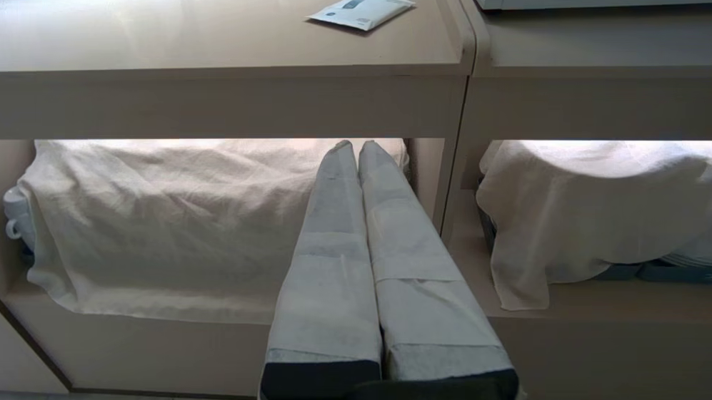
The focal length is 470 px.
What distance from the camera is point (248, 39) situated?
1.874 ft

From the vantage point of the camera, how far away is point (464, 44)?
0.506 metres

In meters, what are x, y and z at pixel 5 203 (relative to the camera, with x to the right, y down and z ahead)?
(-0.671, 0.008, 0.826)

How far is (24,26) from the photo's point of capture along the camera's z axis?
62.3 cm

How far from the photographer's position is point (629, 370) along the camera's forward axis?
988mm

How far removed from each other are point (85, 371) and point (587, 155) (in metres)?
1.162

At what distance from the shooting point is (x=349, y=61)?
0.524 m

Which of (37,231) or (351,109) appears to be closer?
(351,109)

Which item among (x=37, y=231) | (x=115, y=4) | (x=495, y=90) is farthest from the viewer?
(x=37, y=231)

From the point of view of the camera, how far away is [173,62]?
526 mm

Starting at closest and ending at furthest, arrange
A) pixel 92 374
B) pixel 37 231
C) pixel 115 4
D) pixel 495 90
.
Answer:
pixel 495 90 → pixel 115 4 → pixel 37 231 → pixel 92 374

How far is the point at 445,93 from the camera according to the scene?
0.549 metres

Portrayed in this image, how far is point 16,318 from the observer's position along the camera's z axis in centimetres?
91.3

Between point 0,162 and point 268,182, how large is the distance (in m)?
0.532

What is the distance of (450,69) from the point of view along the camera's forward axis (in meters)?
0.522

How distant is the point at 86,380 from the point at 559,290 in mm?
1091

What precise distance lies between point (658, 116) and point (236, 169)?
0.658 metres

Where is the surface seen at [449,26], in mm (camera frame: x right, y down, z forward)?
(113, -212, 569)

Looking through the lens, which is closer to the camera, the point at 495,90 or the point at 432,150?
the point at 495,90

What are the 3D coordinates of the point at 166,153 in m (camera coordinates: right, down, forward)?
(-0.373, -0.091, 0.874)

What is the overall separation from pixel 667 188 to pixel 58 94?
3.033 ft

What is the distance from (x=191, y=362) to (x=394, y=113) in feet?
2.502

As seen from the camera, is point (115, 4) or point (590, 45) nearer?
point (590, 45)
